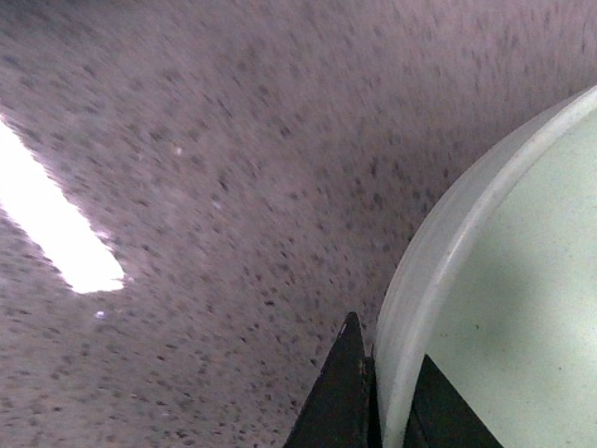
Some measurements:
### If I'm looking through this camera, how far away is the point at (x=437, y=68)? [centimeters]
16.3

### distance camera the point at (x=508, y=244)
[centimeters]
12.1

### What is the direct line distance between the point at (x=248, y=260) and the point at (x=563, y=406)? [centimeters]
9.7

### Need depth of the point at (x=248, y=260) from the camera. [centimeters]
15.3

### Is the point at (x=44, y=341) more than 25 cm from where the picture was taken?
No

### How far would I have to move to get from the point at (x=437, y=68) to the point at (x=83, y=278) in a straight line? [centimeters]
12.7

### Depth reading at the point at (x=83, y=278)? [centimeters]
14.4

